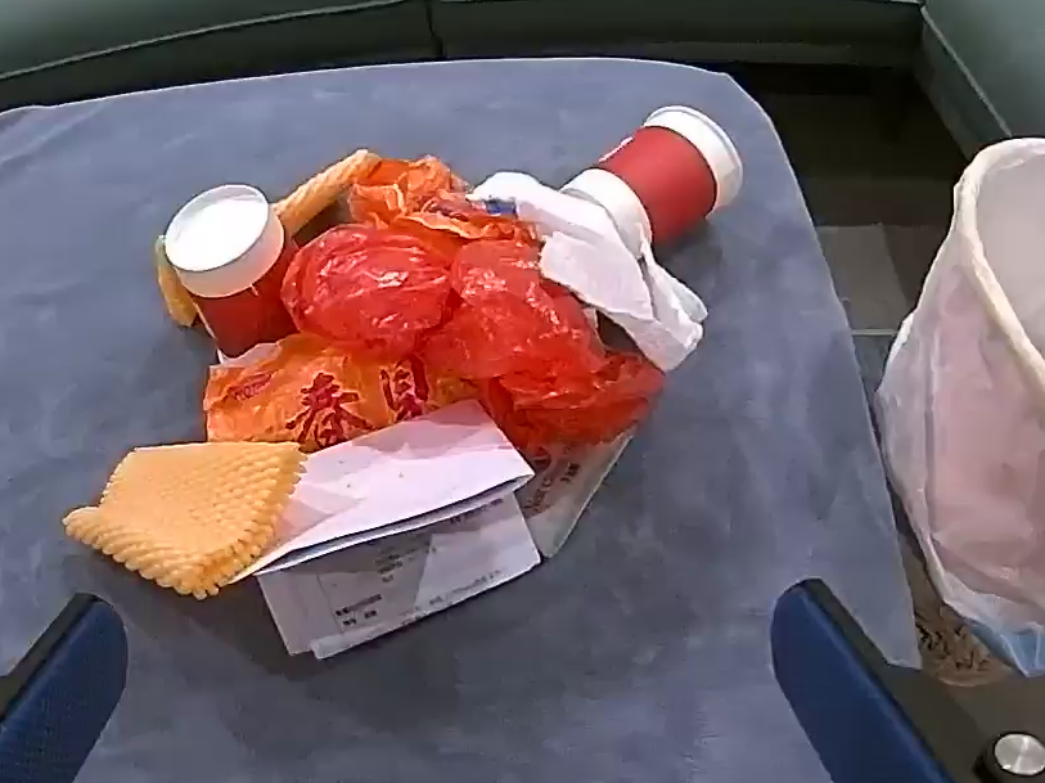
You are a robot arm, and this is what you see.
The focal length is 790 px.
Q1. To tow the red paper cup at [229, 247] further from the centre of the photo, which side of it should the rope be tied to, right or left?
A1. Left

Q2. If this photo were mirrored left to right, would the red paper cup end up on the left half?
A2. No

